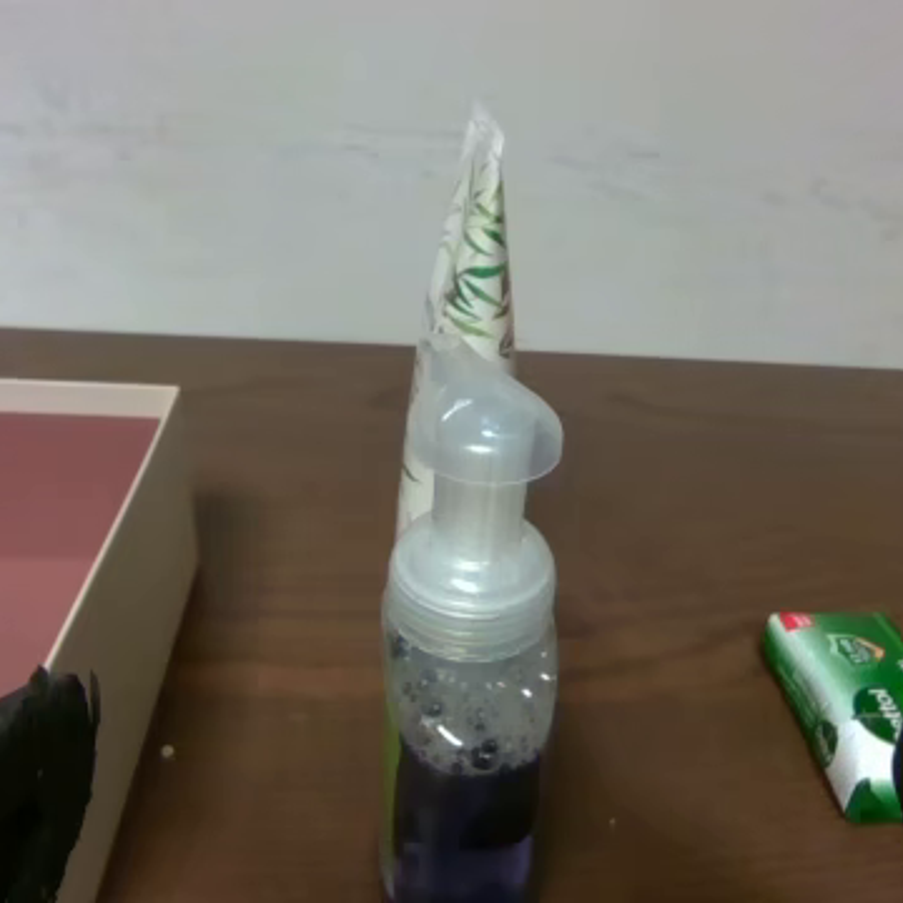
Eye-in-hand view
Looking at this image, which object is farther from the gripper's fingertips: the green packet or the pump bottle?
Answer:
The green packet
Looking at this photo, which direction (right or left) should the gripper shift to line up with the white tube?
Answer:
Left
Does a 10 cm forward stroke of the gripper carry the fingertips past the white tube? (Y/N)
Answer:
N
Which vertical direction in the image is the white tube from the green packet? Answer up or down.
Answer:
Up
